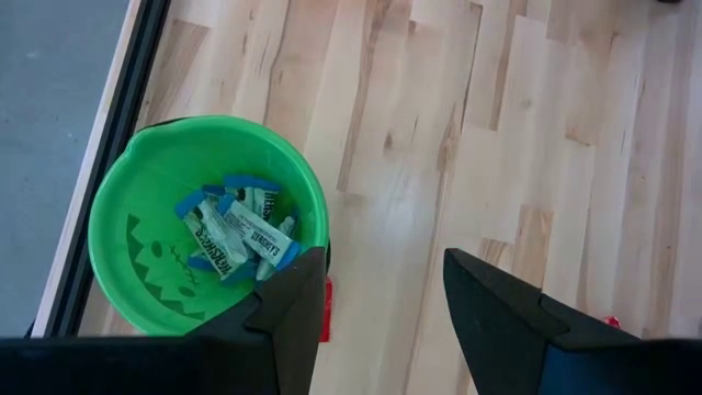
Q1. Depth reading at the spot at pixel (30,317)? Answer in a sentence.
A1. In this image, the depth of the spot at pixel (30,317) is roughly 1089 millimetres.

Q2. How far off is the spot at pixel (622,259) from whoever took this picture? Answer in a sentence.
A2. From the look of it, the spot at pixel (622,259) is 430 millimetres from the camera.

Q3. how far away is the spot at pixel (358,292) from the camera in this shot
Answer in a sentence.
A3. The range from the camera to the spot at pixel (358,292) is 394 millimetres.

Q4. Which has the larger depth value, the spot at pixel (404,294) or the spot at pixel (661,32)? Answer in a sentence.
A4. Of the spot at pixel (404,294) and the spot at pixel (661,32), the one farther from the camera is the spot at pixel (661,32).

